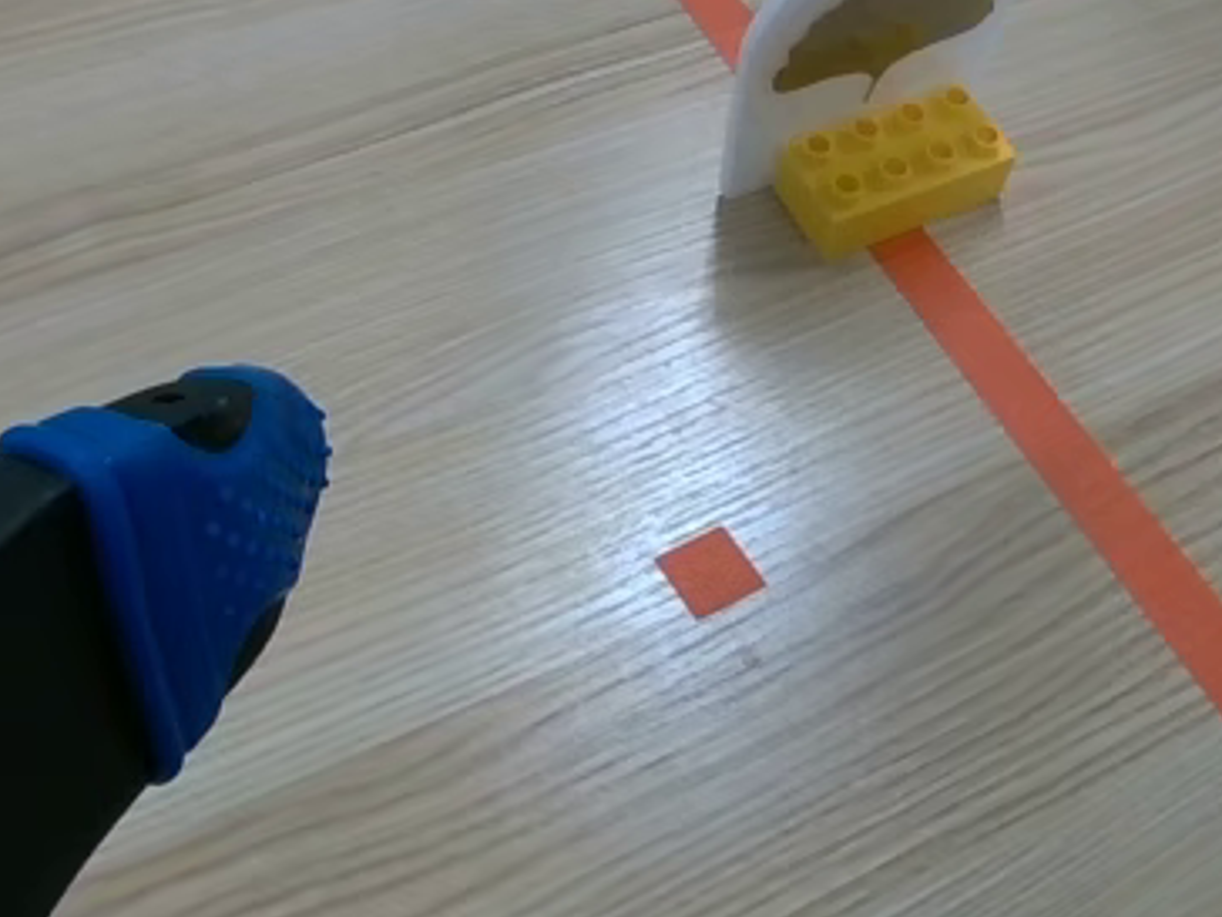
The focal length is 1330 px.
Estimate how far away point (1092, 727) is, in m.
0.31
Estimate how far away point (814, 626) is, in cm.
32.1
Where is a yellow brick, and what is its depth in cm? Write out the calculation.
Position in the image: (924, 159)
Edges: (786, 207), (997, 131)
Size in pixels = √((997 - 786)² + (207 - 131)²) = 224 px
Actual size ≈ 6.7 cm
Distance = focal length × actual size / size in pixels = 1330 × 6.7 / 224 = 39.8 cm
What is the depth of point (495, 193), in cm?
39.3
